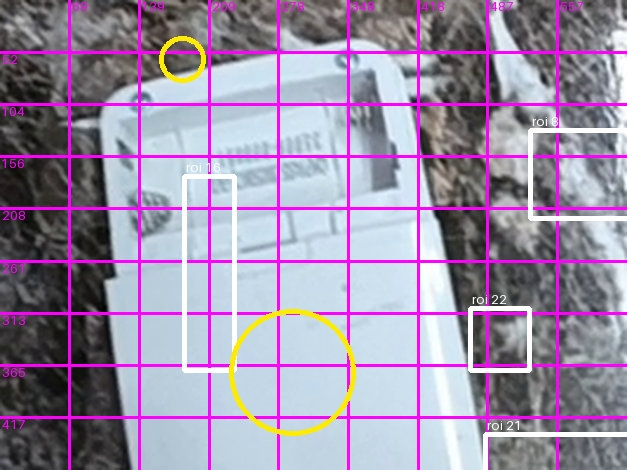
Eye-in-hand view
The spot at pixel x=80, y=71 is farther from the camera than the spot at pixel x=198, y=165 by 2.0 cm.
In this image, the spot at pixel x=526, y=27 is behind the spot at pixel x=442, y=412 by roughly 3.1 cm.
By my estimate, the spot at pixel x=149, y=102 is 13.7 cm from the camera.
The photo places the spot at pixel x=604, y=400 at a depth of 13.1 cm.
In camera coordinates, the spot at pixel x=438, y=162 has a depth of 14.3 cm.
